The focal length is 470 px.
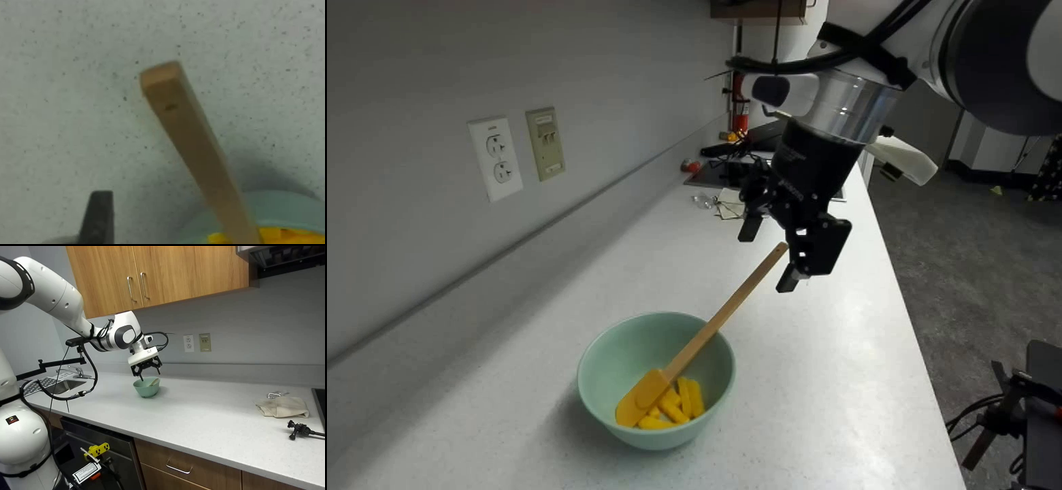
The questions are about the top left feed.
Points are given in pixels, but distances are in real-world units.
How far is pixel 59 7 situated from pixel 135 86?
0.227 feet

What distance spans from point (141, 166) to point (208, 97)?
74 mm

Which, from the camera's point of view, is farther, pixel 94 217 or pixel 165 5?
pixel 165 5

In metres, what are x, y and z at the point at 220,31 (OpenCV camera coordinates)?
(0.035, -0.055, 0.290)

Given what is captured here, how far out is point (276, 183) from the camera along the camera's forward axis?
13.08 inches

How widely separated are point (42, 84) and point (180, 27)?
0.342 ft

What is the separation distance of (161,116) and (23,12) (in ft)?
0.638

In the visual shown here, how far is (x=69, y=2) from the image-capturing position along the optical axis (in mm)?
296

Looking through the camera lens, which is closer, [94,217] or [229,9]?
[94,217]

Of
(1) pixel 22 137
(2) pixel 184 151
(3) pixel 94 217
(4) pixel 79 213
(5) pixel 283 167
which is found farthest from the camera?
(4) pixel 79 213

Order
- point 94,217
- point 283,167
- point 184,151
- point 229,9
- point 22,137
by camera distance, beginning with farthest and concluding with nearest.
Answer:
point 22,137, point 283,167, point 229,9, point 184,151, point 94,217

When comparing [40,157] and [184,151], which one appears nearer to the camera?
[184,151]

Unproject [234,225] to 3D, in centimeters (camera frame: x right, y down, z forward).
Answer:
(3.5, 5.0, 22.8)

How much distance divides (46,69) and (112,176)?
0.093m

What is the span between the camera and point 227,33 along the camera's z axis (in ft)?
0.951

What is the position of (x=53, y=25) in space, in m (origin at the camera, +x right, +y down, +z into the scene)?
(-0.070, -0.062, 0.305)

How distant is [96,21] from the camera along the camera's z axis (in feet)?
0.980

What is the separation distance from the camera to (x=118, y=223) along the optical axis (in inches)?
14.68

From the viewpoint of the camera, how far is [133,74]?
1.022ft

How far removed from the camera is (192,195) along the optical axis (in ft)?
1.144

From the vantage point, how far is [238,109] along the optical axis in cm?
31.1

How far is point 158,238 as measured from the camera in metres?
0.374

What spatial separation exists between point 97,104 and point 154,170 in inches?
2.51
